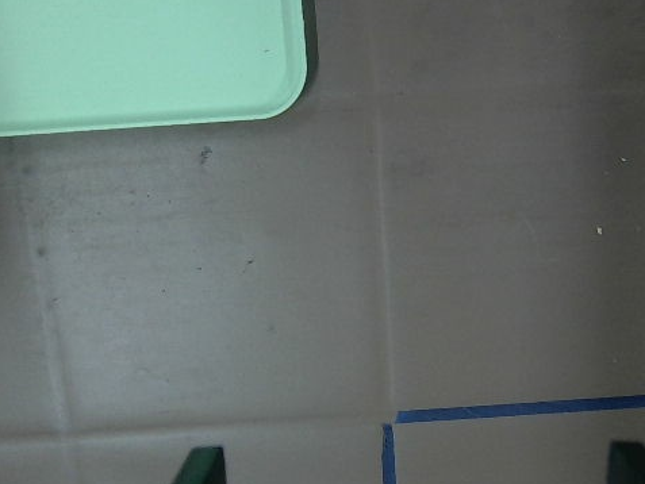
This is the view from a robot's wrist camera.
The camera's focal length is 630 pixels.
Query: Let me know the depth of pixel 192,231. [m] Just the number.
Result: 0.454
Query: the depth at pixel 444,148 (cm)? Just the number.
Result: 43.3
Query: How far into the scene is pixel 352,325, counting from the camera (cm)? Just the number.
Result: 46.3
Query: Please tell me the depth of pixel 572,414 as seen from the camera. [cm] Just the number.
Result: 47.0
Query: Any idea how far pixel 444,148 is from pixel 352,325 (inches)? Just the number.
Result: 5.7
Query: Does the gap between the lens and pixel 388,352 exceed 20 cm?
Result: Yes.
